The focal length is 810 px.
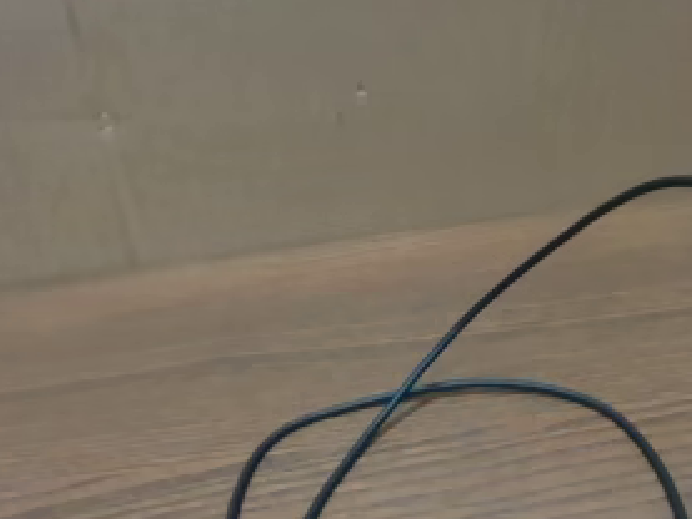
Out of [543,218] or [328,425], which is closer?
[328,425]

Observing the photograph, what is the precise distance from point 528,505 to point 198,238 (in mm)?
371

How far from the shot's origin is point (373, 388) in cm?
45.1

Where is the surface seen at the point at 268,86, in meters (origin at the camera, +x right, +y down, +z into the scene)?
(-0.056, -0.127, 0.594)

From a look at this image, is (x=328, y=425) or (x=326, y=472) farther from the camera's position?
(x=328, y=425)

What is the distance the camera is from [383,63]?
1.926 feet

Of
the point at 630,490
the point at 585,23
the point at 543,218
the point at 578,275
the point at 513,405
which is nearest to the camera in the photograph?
the point at 630,490

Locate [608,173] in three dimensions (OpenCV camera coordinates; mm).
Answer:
(203, -67, 621)

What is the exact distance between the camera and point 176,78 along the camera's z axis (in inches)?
23.31

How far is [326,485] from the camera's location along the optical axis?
38.1 centimetres

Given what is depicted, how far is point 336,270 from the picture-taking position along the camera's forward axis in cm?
59.0

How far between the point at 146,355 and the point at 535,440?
257 mm

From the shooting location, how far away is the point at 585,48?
22.97 inches

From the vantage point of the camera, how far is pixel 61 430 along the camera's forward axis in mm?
460

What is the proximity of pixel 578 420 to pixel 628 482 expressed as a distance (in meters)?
0.048

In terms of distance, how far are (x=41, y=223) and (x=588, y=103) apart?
16.89 inches

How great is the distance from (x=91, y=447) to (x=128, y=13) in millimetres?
306

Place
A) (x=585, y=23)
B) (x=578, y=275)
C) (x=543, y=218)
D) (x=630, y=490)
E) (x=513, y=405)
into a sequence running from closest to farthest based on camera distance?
1. (x=630, y=490)
2. (x=513, y=405)
3. (x=578, y=275)
4. (x=585, y=23)
5. (x=543, y=218)

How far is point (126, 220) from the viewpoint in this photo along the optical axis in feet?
2.086

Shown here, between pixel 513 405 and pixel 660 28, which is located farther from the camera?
pixel 660 28

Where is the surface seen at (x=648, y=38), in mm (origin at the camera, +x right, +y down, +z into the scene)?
(220, -160, 581)

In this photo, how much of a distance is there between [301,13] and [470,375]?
0.287 m

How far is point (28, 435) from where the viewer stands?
1.510 ft
